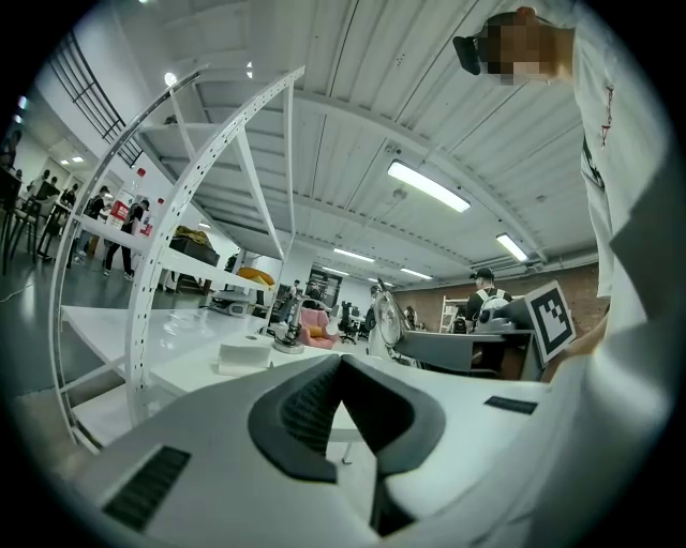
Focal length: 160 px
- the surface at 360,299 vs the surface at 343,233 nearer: The surface at 343,233.
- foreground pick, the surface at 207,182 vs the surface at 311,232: The surface at 207,182.
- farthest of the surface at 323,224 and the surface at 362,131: The surface at 323,224.
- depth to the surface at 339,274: 4.86 m.
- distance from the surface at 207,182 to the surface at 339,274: 4.30 m.
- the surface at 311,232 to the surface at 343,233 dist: 0.96 m.
